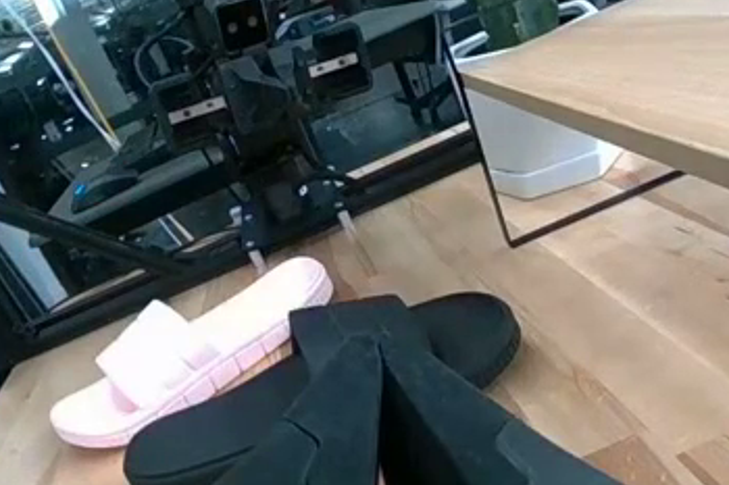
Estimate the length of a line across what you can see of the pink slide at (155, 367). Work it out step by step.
True span ≈ 25.1 cm
Edges: (59, 435), (311, 258)
Span in pixels = √((311 − 59)² + (435 − 258)²) = 308 px
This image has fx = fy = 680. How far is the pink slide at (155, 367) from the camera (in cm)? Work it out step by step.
Distance from the camera = focal length × true span ÷ span in pixels = 680 × 25.1 ÷ 308 = 55.4 cm
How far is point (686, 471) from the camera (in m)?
0.292
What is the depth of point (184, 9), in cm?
61.2
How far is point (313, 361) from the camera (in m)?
0.379
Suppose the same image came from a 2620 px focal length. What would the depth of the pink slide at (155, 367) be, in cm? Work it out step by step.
Distance from the camera = focal length × true span ÷ span in pixels = 2620 × 25.1 ÷ 308 = 213.5 cm
